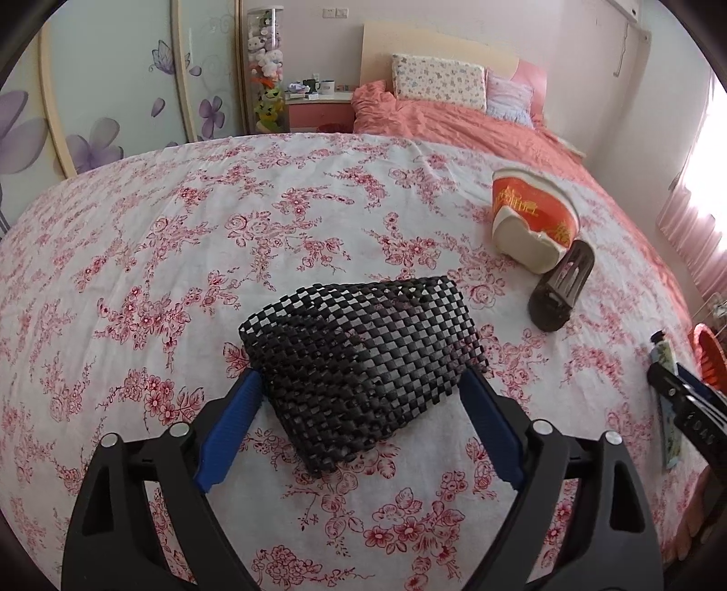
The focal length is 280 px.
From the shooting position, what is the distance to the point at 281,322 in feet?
0.40

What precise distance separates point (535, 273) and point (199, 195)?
0.932 feet

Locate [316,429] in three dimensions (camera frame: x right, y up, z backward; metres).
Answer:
(-0.017, -0.049, -0.096)

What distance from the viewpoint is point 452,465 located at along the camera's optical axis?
10.1 cm

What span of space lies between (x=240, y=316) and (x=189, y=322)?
0.03m

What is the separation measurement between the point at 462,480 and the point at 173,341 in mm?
158

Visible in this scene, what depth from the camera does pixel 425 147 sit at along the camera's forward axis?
29.6 cm

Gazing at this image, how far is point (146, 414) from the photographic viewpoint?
0.10 meters

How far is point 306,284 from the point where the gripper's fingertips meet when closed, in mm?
58

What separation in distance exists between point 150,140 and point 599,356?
146.7 centimetres

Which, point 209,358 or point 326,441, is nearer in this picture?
point 326,441

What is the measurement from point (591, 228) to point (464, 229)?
20.2 centimetres

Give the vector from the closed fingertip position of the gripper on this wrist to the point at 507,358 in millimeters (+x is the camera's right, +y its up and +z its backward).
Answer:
(79, 1, -4)

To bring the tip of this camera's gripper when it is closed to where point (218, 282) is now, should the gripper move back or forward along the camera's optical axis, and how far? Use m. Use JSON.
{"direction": "forward", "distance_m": 0.022}

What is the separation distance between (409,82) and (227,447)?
77.84 inches

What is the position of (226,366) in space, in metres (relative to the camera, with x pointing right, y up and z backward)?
(-0.065, -0.033, -0.121)

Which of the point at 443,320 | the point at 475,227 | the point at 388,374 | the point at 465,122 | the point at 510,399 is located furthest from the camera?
the point at 465,122

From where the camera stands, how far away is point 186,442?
2.42 inches

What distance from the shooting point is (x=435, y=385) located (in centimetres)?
11.3

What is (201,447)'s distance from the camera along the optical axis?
2.44 inches

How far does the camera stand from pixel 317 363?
10.8cm

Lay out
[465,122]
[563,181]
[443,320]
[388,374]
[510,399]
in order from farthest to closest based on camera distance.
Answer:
[465,122], [563,181], [443,320], [388,374], [510,399]

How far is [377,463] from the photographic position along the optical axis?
101mm

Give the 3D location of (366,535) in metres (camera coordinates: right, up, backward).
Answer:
(0.002, -0.094, -0.081)

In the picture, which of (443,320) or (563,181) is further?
(563,181)

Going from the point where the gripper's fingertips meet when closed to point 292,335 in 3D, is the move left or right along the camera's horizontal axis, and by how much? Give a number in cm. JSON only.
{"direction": "left", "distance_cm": 2.9}

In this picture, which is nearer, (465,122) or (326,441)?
(326,441)
